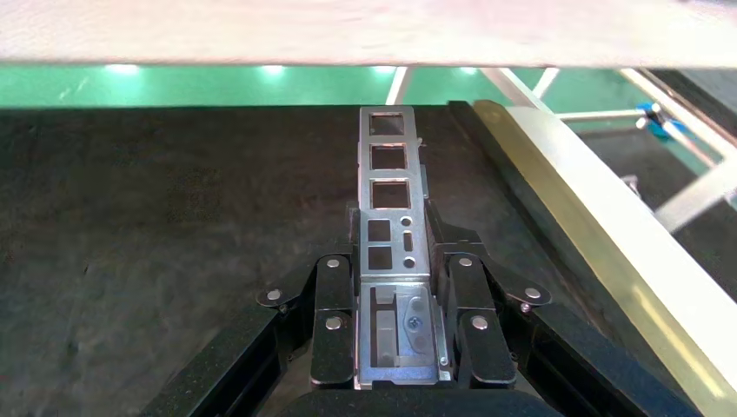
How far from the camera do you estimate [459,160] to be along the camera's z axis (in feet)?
1.113

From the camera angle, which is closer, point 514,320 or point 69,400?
point 514,320

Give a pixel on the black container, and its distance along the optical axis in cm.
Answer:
[175, 261], 22.7 cm

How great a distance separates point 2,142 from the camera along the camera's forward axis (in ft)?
0.800

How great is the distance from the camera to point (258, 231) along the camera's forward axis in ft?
0.829

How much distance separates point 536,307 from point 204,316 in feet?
0.592

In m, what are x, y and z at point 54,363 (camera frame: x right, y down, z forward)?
(-0.154, 0.074, 0.183)

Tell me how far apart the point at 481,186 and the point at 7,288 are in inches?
12.64

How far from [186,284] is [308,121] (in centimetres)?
16.7

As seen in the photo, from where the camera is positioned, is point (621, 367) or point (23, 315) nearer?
point (621, 367)

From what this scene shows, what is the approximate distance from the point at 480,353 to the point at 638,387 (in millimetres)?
32

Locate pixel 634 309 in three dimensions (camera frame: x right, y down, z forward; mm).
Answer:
(190, 69, 268)

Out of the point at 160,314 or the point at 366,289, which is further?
the point at 160,314

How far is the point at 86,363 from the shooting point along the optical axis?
18.6 cm

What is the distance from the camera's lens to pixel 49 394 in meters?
0.176

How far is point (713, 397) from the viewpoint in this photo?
23.5 centimetres

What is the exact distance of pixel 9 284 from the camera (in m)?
0.199

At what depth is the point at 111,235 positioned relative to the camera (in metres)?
0.225
